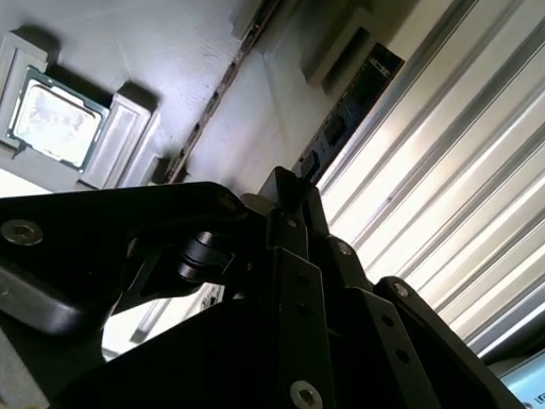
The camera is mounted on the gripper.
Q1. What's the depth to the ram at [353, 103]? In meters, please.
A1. 0.144 meters

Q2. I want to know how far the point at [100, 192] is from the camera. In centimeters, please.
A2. 9.2 centimeters

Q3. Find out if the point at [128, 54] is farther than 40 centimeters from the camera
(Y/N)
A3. N

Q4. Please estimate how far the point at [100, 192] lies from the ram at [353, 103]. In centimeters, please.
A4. 8.9 centimeters

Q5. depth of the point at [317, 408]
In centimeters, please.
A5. 6.1 centimeters

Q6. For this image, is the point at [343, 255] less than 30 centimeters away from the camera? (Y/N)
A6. Y

